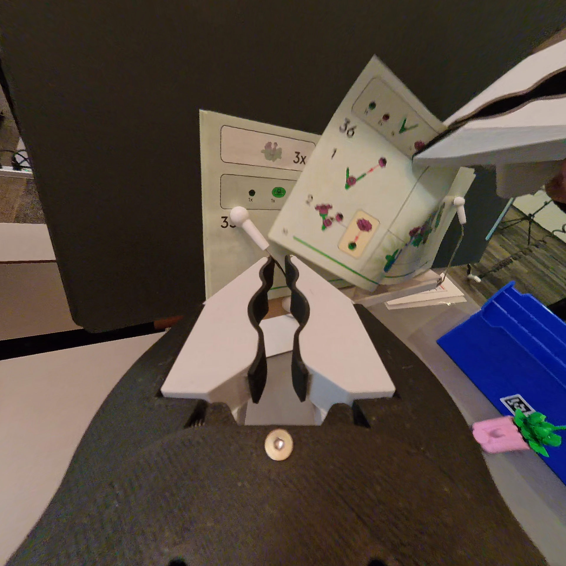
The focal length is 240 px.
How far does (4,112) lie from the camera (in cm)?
141.7

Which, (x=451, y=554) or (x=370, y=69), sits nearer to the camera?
(x=451, y=554)

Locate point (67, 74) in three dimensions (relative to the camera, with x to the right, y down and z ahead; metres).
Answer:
(-0.065, -0.063, 0.071)

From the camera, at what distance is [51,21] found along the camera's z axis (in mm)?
65

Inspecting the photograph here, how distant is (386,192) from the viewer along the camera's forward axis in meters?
0.14

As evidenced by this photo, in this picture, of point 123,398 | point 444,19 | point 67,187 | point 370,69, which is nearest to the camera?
point 123,398

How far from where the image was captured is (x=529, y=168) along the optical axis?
0.426 feet

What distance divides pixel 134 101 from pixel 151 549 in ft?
0.39

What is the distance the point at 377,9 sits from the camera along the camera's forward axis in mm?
111

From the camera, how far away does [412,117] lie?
4.86 inches

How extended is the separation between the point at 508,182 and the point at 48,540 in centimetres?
22.4

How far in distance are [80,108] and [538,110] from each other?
0.601ft

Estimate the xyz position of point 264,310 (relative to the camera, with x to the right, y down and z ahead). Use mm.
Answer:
(-8, 12, 104)

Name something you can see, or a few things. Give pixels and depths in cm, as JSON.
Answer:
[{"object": "blue bin", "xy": [505, 346], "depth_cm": 34.5}, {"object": "black board", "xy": [122, 122], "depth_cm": 8.2}, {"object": "pale green instruction booklet", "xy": [254, 171], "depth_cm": 11.3}, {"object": "page", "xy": [352, 196], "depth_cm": 14.0}]

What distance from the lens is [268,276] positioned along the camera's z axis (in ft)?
0.40

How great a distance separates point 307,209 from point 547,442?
393mm

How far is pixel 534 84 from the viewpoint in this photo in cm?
11.2

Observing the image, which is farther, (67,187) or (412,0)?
(412,0)
